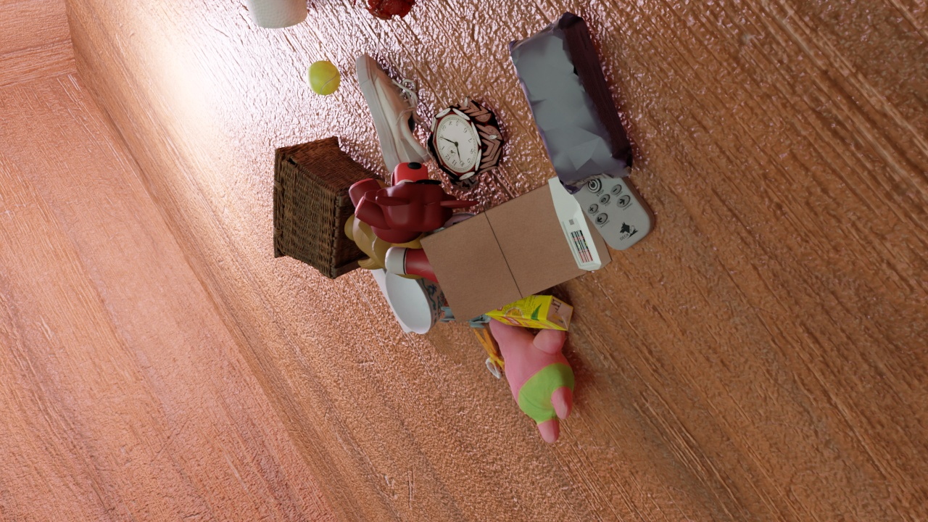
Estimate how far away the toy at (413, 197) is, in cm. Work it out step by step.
Edges: (349, 187), (477, 203)
Physical size parallel to the image plane ≈ 19.8 cm
Size in the image = √((477 - 349)² + (203 - 187)²) = 129 px
Focal length ≈ 670 px
Depth = focal length · physical size / size in the image = 670 · 19.8 / 129 = 102.8 cm
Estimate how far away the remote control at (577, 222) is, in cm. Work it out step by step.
Edges: (555, 177), (597, 269)
Physical size parallel to the image plane ≈ 14.2 cm
Size in the image = √((597 - 555)² + (269 - 177)²) = 101 px
Depth = focal length · physical size / size in the image = 670 · 14.2 / 101 = 94.2 cm
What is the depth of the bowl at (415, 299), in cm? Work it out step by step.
Edges: (417, 279), (417, 333)
Physical size parallel to the image plane ≈ 10.6 cm
Size in the image = 333 - 279 = 54 px
Depth = focal length · physical size / size in the image = 670 · 10.6 / 54 = 131.5 cm
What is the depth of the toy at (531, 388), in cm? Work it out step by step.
Edges: (515, 326), (553, 442)
Physical size parallel to the image plane ≈ 20.4 cm
Size in the image = √((553 - 515)² + (442 - 326)²) = 122 px
Depth = focal length · physical size / size in the image = 670 · 20.4 / 122 = 112.0 cm
